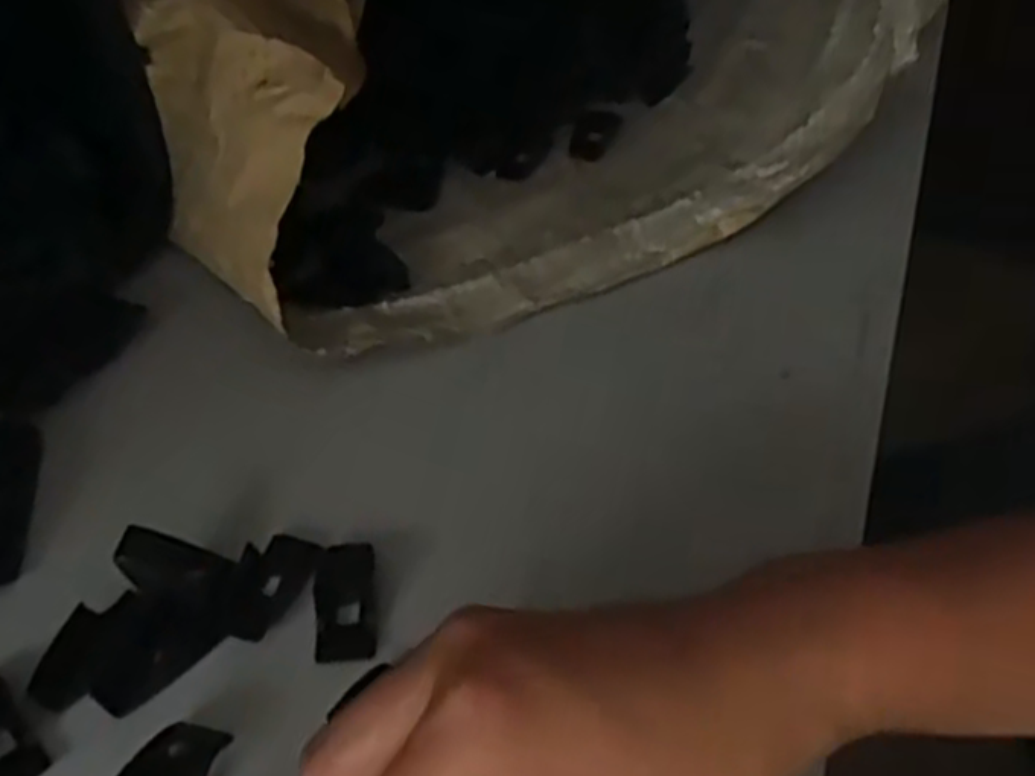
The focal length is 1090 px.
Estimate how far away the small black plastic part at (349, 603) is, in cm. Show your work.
Edges: (343, 543), (346, 663)
True size ≈ 3.8 cm
Apparent size = √((346 − 343)² + (663 − 543)²) = 120 px
Distance = focal length × true size ÷ apparent size = 1090 × 3.8 ÷ 120 = 34.5 cm
